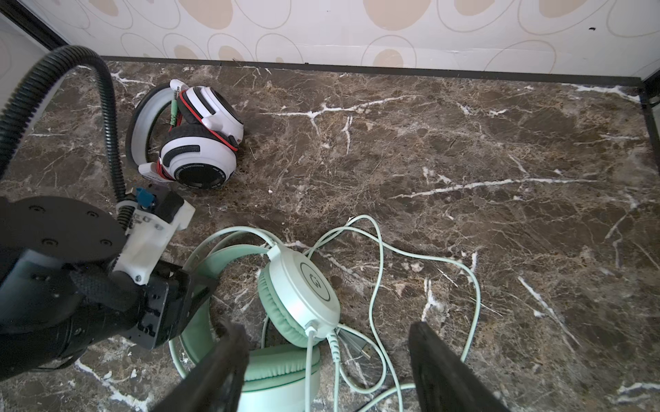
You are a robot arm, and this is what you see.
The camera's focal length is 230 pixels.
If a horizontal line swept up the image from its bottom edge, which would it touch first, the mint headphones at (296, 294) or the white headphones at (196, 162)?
the mint headphones
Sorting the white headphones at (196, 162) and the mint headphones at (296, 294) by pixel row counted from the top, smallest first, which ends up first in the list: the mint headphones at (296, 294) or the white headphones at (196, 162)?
the white headphones
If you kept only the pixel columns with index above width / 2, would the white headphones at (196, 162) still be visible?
no
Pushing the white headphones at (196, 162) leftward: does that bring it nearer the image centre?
no
